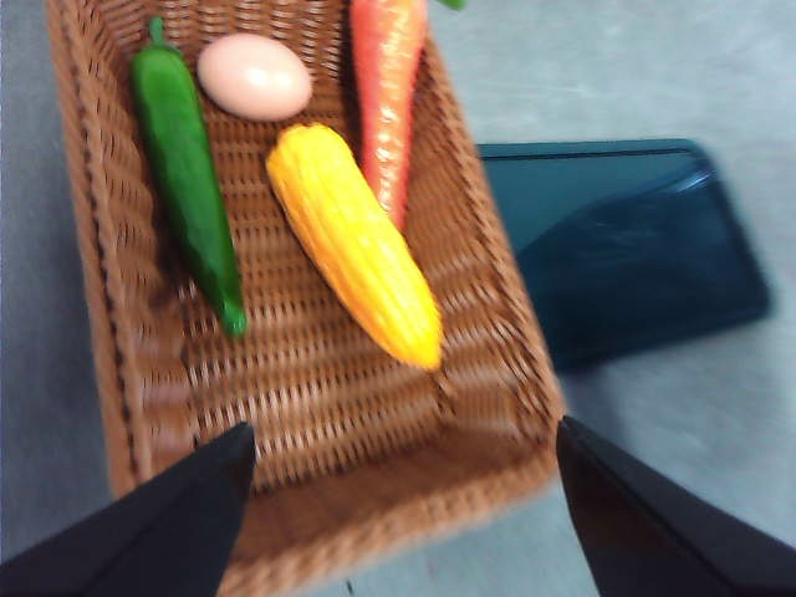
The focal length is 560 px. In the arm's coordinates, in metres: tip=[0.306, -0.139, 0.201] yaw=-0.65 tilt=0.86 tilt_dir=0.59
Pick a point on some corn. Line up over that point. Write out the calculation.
Corn: at (338, 220)
Where the gripper would land: (292, 502)
Offset right in the image ≈ 0.007 m
Offset up in the image ≈ 0.127 m
Image right, in the arm's axes = (cos(yaw), sin(yaw)) = (cos(-0.65), sin(-0.65)) = (0.796, -0.605)
Image up, in the arm's axes = (-sin(yaw), cos(yaw)) = (0.605, 0.796)
Move = offset right × image right + offset up × image up = 0.007 × (0.796, -0.605) + 0.127 × (0.605, 0.796) = (0.082, 0.097) m
Target = tip + move = (0.306, -0.139) + (0.082, 0.097) = (0.388, -0.042) m
Distance to move = √(0.082² + 0.097²) = 0.127 m
Lined up to begin with (within 0.02 m)? 0.127 ≥ 0.02, so no
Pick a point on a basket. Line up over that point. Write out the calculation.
Basket: at (386, 454)
Where the gripper would land: (292, 502)
Offset right in the image ≈ 0.049 m
Offset up in the image ≈ 0.025 m
Image right, in the arm's axes = (cos(yaw), sin(yaw)) = (cos(-0.65), sin(-0.65)) = (0.796, -0.605)
Image up, in the arm's axes = (-sin(yaw), cos(yaw)) = (0.605, 0.796)
Move = offset right × image right + offset up × image up = 0.049 × (0.796, -0.605) + 0.025 × (0.605, 0.796) = (0.054, -0.010) m
Target = tip + move = (0.306, -0.139) + (0.054, -0.010) = (0.360, -0.149) m
Distance to move = √(0.054² + (-0.010)²) = 0.055 m
Lined up to begin with (within 0.02 m)? 0.055 ≥ 0.02, so no
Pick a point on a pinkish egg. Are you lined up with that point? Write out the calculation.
Pinkish egg: at (253, 75)
Where the gripper would land: (292, 502)
Offset right in the image ≈ -0.042 m
Offset up in the image ≈ 0.206 m
Image right, in the arm's axes = (cos(yaw), sin(yaw)) = (cos(-0.65), sin(-0.65)) = (0.796, -0.605)
Image up, in the arm's axes = (-sin(yaw), cos(yaw)) = (0.605, 0.796)
Move = offset right × image right + offset up × image up = -0.042 × (0.796, -0.605) + 0.206 × (0.605, 0.796) = (0.091, 0.189) m
Target = tip + move = (0.306, -0.139) + (0.091, 0.189) = (0.397, 0.050) m
Distance to move = √(0.091² + 0.189²) = 0.210 m
Lined up (within 0.02 m)? 0.210 ≥ 0.02, so no
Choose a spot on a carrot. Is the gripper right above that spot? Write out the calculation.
Carrot: at (388, 27)
Where the gripper would land: (292, 502)
Offset right in the image ≈ 0.022 m
Offset up in the image ≈ 0.233 m
Image right, in the arm's axes = (cos(yaw), sin(yaw)) = (cos(-0.65), sin(-0.65)) = (0.796, -0.605)
Image up, in the arm's axes = (-sin(yaw), cos(yaw)) = (0.605, 0.796)
Move = offset right × image right + offset up × image up = 0.022 × (0.796, -0.605) + 0.233 × (0.605, 0.796) = (0.158, 0.172) m
Target = tip + move = (0.306, -0.139) + (0.158, 0.172) = (0.464, 0.033) m
Distance to move = √(0.158² + 0.172²) = 0.234 m
Lined up (within 0.02 m)? 0.234 ≥ 0.02, so no
